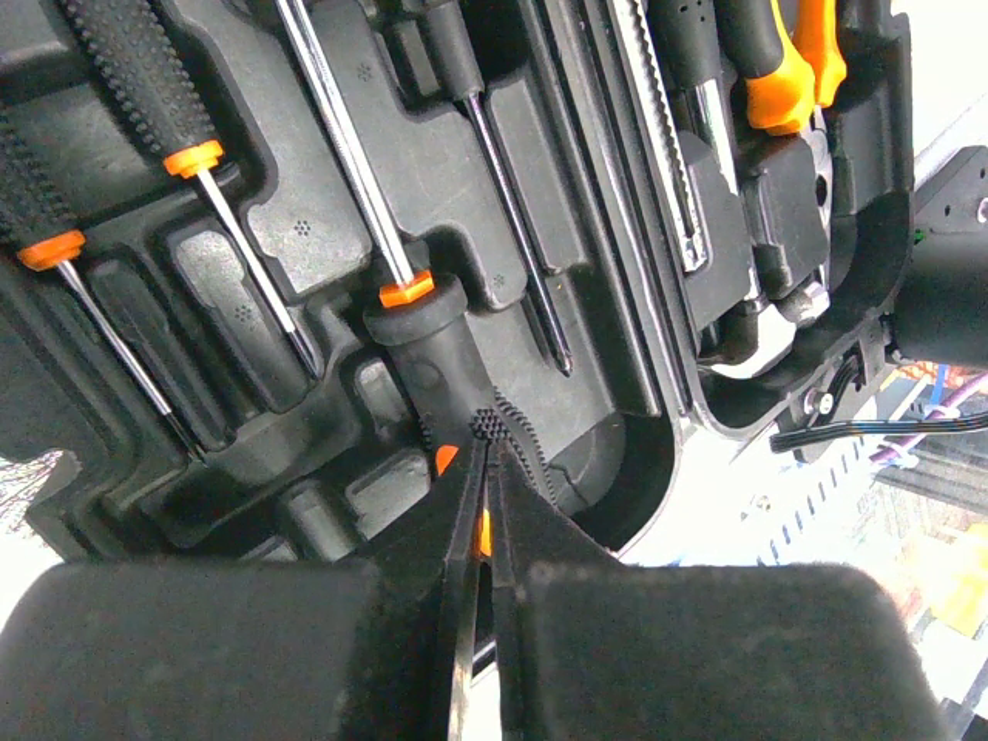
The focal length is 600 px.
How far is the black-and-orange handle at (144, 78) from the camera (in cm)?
10.3
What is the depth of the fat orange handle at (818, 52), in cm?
20.5
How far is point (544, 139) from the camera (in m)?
0.148
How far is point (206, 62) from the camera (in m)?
0.112
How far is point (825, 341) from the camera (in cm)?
25.2
